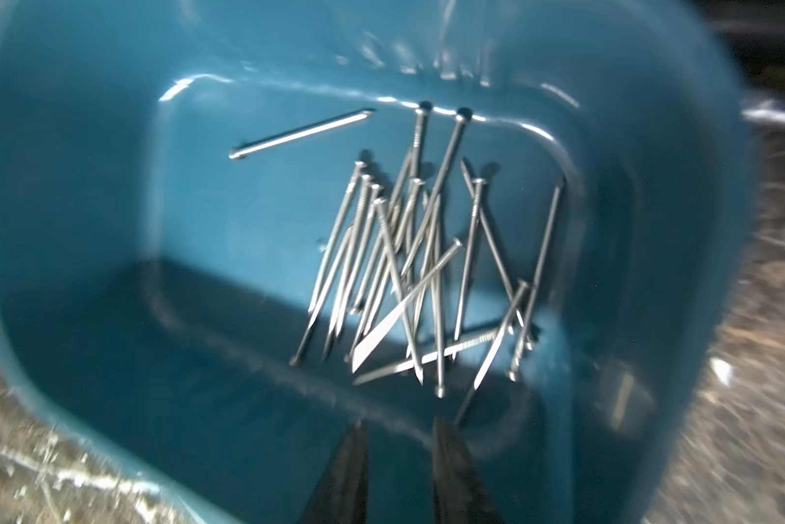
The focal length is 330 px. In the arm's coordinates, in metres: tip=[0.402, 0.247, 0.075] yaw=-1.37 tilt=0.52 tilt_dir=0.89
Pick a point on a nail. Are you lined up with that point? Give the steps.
Nail: pixel (310, 130)
Going straight down, the gripper lands at: (440, 360)
Error right in the picture: about -0.062 m
Error up in the picture: about 0.097 m
Picture right, in the arm's axes = (cos(yaw), sin(yaw)) = (cos(-1.37), sin(-1.37)) = (0.199, -0.980)
Picture up, in the arm's axes = (-sin(yaw), cos(yaw)) = (0.980, 0.199)
Move = error right * picture right + error up * picture up = -0.062 * (0.199, -0.980) + 0.097 * (0.980, 0.199) = (0.083, 0.080) m
Goal = tip + move = (0.402, 0.247) + (0.083, 0.080) = (0.485, 0.327) m
Distance to move = sqrt(0.083^2 + 0.080^2) = 0.115 m
Lined up (within 0.02 m)? 0.115 >= 0.02, so no
